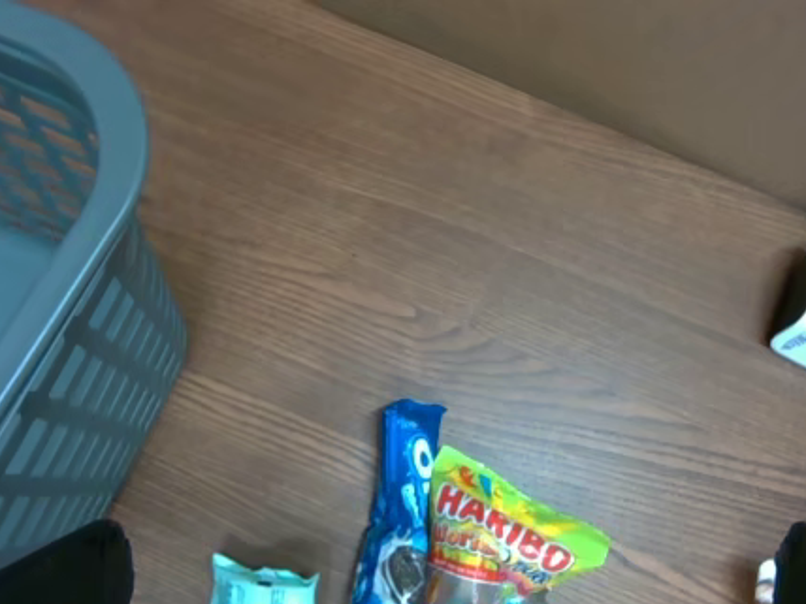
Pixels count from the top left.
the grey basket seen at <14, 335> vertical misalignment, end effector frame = down: 0.9 inches
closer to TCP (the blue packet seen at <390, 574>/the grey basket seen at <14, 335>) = grey basket
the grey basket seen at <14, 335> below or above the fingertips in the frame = above
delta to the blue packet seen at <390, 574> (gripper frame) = left: 1.6 inches; down: 10.8 inches; forward: 9.9 inches
